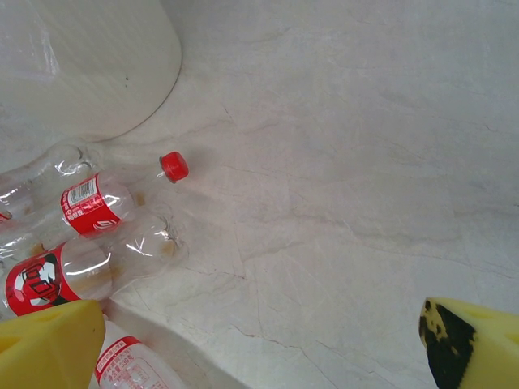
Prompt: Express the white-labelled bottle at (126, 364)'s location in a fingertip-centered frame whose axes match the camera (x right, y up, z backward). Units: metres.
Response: (-0.112, -0.110, -0.178)

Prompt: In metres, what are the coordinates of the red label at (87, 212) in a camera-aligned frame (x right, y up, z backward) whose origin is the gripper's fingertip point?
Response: (-0.173, 0.018, -0.230)

